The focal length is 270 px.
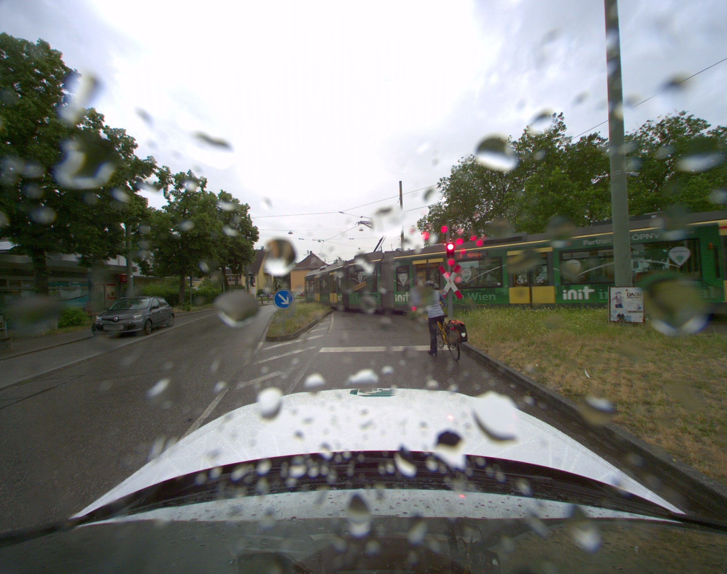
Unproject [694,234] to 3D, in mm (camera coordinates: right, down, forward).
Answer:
(9804, -1508, 8177)

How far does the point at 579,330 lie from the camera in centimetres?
631

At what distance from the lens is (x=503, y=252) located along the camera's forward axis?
11173mm

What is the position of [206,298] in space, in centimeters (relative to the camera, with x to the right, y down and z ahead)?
(-2004, 157, 3373)

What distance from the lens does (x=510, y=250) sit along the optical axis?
1100cm

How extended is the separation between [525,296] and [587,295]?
1903 mm

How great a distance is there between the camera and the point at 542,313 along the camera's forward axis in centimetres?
812

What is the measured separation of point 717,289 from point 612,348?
6.18 meters

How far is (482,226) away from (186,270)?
29.6m

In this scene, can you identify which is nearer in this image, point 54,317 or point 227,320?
point 227,320

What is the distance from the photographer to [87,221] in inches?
535

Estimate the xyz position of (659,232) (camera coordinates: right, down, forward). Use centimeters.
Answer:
(916, -164, 856)

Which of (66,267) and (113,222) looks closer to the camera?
(113,222)

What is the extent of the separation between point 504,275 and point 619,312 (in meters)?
4.50

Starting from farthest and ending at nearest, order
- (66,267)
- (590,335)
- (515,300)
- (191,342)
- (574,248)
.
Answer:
(66,267) → (515,300) → (574,248) → (191,342) → (590,335)

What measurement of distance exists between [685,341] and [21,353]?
1647 centimetres

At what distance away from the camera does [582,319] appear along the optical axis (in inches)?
277

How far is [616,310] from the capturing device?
688cm

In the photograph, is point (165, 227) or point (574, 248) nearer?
point (574, 248)

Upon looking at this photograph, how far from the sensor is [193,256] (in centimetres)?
2159

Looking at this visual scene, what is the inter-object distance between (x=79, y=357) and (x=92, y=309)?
1354 cm

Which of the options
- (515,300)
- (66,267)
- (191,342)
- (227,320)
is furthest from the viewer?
(66,267)

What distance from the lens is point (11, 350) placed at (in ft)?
26.7
